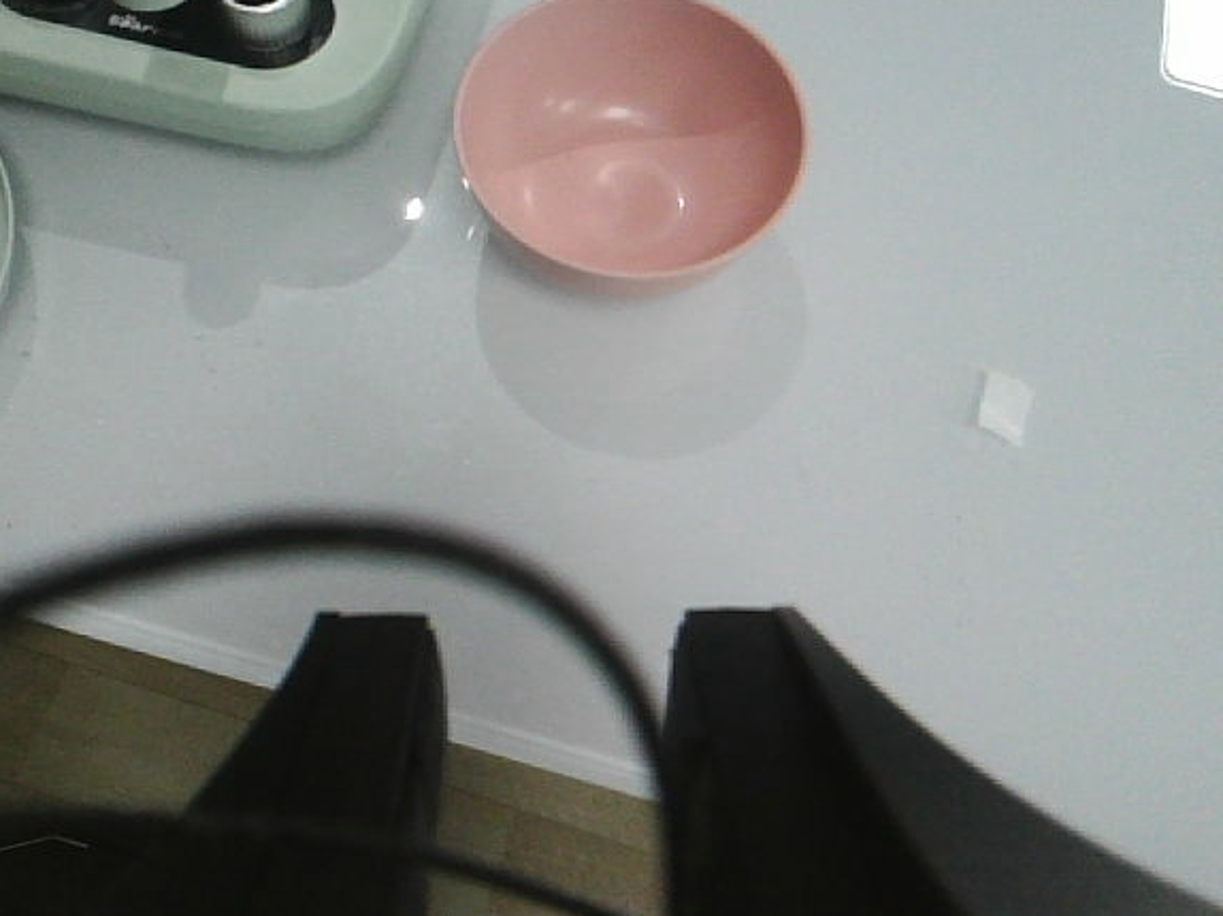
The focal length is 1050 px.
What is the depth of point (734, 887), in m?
0.076
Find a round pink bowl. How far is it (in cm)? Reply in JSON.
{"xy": [633, 126], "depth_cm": 44.9}
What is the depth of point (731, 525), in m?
0.397
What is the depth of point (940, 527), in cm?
39.8
